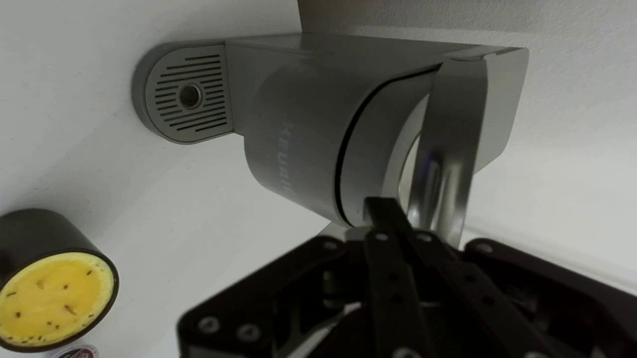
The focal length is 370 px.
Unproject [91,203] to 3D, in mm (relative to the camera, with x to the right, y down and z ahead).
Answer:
(-238, 24, 381)

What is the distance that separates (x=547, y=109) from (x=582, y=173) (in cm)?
11.6

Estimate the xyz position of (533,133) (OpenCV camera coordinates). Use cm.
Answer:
(34.5, -7.6, 59.0)

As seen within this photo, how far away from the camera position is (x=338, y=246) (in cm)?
12.0

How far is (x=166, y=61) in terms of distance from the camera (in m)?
0.366

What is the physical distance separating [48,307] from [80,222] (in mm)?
112

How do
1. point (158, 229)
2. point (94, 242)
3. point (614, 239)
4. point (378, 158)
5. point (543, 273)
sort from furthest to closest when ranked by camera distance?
point (614, 239), point (158, 229), point (94, 242), point (378, 158), point (543, 273)

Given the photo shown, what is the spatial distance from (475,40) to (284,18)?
0.304 meters

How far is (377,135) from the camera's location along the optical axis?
205 millimetres

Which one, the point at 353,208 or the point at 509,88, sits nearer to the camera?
the point at 353,208

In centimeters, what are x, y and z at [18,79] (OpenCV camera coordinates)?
(-25.3, -8.5, 30.7)

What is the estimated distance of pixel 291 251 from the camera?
4.63 inches

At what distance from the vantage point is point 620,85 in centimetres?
49.1

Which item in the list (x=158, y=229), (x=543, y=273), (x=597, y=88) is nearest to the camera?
(x=543, y=273)

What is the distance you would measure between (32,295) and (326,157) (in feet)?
0.829

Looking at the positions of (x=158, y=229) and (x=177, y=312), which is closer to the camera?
(x=158, y=229)

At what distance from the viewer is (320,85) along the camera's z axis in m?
0.236

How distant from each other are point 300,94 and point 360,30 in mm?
513

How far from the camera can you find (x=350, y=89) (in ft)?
0.737

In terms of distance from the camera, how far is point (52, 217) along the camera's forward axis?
1.115 ft

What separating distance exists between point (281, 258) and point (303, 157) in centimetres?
12.1

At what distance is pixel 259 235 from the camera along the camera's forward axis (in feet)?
1.934

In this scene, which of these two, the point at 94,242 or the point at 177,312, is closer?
the point at 94,242
